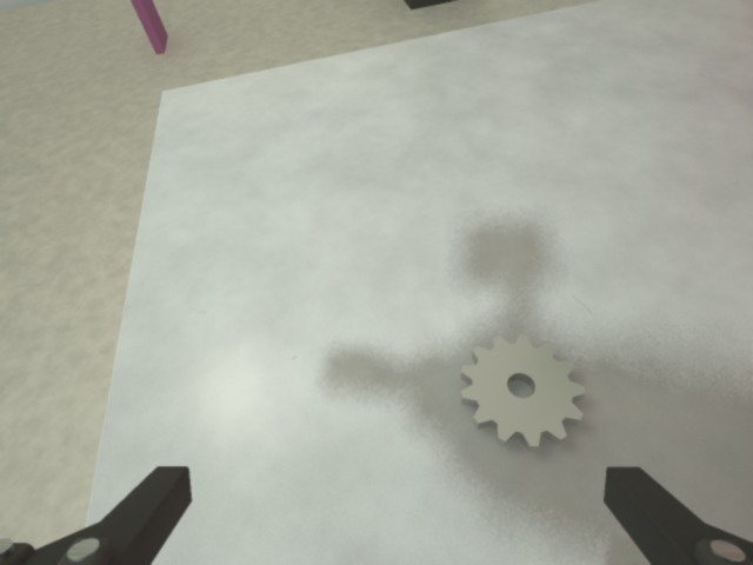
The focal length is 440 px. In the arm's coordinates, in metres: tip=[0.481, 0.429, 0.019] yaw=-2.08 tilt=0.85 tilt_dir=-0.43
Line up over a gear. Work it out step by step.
Gear: at (521, 411)
Going straight down, the gripper lands at: (413, 553)
Error right in the picture ≈ 0.056 m
Error up in the picture ≈ 0.059 m
Picture right, in the arm's axes = (cos(yaw), sin(yaw)) = (cos(-2.08), sin(-2.08)) = (-0.487, -0.873)
Picture up, in the arm's axes = (-sin(yaw), cos(yaw)) = (0.873, -0.487)
Move = error right · picture right + error up · picture up = 0.056 · (-0.487, -0.873) + 0.059 · (0.873, -0.487) = (0.024, -0.078) m
Goal = tip + move = (0.481, 0.429) + (0.024, -0.078) = (0.505, 0.351) m
Length of the move = √(0.024² + (-0.078)²) = 0.082 m
Lined up before moving (within 0.02 m)? 0.082 ≥ 0.02, so no
